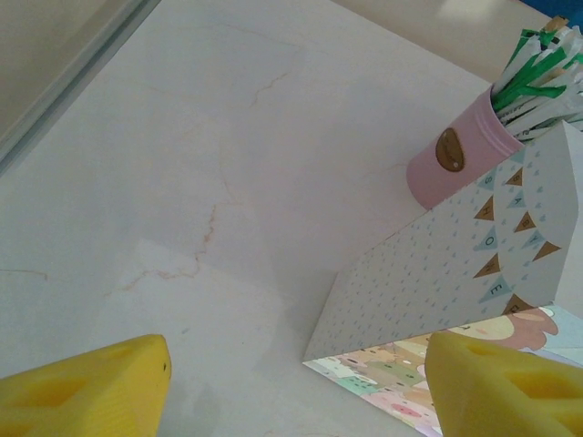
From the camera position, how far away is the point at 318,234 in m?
0.424

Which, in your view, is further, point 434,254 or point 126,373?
point 434,254

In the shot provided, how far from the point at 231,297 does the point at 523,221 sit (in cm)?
26.8

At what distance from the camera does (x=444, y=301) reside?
0.190 meters

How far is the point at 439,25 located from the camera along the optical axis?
0.636m

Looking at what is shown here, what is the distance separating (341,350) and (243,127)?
300 mm

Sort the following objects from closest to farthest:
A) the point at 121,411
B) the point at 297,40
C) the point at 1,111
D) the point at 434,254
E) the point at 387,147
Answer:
the point at 121,411
the point at 434,254
the point at 1,111
the point at 387,147
the point at 297,40

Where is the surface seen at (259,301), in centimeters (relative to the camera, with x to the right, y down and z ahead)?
(-3.4, 8.6, 36.9)

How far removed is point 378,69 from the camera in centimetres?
59.0

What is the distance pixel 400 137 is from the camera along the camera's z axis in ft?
1.762

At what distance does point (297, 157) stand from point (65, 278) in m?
0.287

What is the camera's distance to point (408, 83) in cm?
59.9

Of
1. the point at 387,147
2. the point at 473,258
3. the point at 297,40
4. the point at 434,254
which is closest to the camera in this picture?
the point at 473,258

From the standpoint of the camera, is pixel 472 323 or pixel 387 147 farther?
pixel 387 147

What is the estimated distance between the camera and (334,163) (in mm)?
477

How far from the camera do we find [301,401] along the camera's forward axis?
1.122ft

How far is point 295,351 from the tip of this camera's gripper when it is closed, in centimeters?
28.4

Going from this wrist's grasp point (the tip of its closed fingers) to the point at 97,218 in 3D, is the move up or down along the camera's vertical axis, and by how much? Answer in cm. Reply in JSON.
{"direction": "up", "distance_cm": 3.5}

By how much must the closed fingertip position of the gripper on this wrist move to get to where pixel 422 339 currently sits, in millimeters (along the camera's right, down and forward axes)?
(69, 31, 100)

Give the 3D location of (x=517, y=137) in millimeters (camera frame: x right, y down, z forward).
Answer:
(231, -83, 363)

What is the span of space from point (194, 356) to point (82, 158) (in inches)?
9.31

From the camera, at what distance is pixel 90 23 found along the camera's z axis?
469 millimetres

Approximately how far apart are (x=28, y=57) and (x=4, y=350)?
1.016 ft

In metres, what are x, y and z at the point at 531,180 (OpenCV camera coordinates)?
(0.124, -0.019, 0.184)

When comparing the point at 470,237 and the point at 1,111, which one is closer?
the point at 470,237

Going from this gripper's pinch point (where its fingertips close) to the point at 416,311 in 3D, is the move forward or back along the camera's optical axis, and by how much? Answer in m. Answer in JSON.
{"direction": "forward", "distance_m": 0.117}

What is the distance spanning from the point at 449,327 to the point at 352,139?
1.217ft
